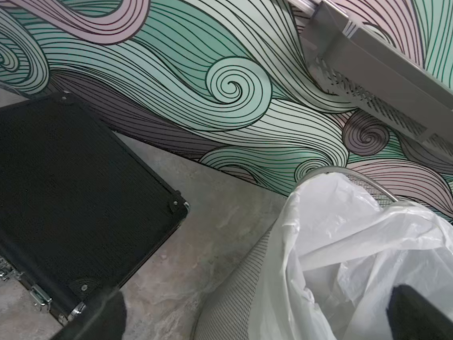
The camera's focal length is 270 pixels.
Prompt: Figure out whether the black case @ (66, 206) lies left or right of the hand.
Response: left

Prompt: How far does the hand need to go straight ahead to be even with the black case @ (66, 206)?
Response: 22.0 centimetres

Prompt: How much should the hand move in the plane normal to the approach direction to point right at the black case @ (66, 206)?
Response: left by 25.3 centimetres / down by 14.3 centimetres

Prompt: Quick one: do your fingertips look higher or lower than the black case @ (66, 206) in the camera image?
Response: lower

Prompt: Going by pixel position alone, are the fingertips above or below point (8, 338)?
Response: above

